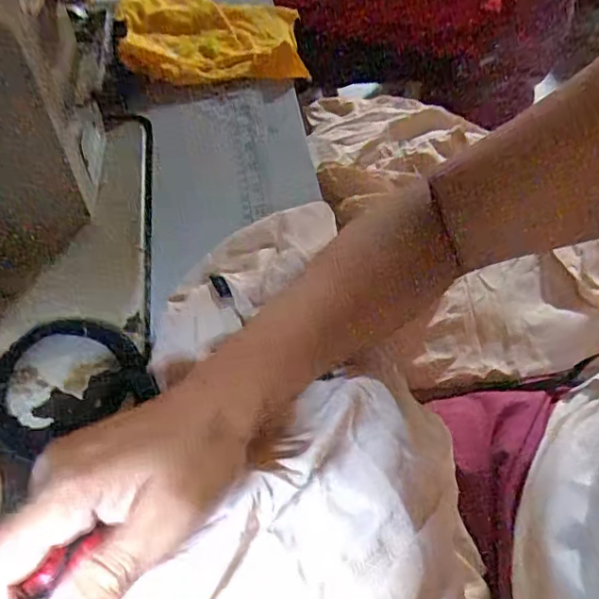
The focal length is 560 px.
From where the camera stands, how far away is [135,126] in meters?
0.486

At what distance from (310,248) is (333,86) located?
3.531ft

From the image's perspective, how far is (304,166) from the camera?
554 millimetres

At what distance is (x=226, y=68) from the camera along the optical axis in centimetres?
52.6

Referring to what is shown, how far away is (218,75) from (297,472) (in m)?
0.392

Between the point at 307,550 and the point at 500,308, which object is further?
the point at 500,308

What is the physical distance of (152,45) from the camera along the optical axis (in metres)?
0.520

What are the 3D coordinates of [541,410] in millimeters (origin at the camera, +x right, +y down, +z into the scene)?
(186, 86, 430)

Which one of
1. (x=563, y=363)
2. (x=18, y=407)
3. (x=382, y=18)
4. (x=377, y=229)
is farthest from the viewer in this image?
(x=382, y=18)

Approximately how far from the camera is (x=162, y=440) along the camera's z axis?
0.700 ft

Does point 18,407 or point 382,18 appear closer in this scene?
point 18,407

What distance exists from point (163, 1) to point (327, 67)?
740 mm

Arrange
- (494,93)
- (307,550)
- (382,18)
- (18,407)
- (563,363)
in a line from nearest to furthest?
(307,550), (18,407), (563,363), (382,18), (494,93)

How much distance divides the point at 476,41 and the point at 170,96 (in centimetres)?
109.8

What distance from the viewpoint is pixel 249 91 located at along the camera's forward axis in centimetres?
50.9

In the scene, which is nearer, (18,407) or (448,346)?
(18,407)

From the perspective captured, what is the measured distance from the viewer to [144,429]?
0.221 m

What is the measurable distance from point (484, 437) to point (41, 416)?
305 millimetres

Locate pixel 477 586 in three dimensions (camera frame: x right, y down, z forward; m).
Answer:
(0.117, 0.189, 0.359)

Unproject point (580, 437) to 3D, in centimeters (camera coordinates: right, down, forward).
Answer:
(19.4, 9.6, 38.4)

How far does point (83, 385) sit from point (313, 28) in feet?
3.491

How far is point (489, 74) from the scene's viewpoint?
1428 millimetres

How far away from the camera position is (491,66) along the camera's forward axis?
4.646 ft
